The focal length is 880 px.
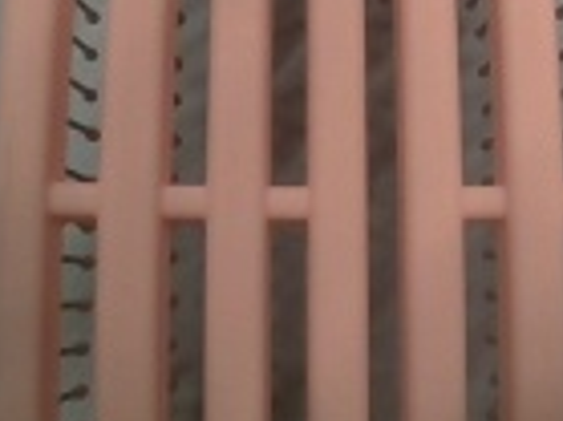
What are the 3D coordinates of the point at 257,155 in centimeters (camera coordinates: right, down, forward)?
(-0.2, -0.5, 8.5)

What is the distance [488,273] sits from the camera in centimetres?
11.7

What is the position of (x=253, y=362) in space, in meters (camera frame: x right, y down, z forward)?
(-0.003, 0.014, 0.084)

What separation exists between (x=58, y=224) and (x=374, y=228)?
4.9cm

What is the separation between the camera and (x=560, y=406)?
0.270 feet

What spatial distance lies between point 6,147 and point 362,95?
0.111 feet

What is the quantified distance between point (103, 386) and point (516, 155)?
4.4 centimetres

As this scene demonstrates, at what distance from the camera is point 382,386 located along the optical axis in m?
0.117

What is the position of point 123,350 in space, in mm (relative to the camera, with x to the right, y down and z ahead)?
(-14, 13, 82)

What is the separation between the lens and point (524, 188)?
0.082 metres

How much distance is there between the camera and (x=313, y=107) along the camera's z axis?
0.086m

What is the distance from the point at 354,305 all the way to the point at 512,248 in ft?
0.052

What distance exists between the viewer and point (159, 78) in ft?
0.278

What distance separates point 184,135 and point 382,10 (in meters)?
0.031

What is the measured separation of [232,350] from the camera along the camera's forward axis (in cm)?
8.4

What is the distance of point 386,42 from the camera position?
11.6 cm

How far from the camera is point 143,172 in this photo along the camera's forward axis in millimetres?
83
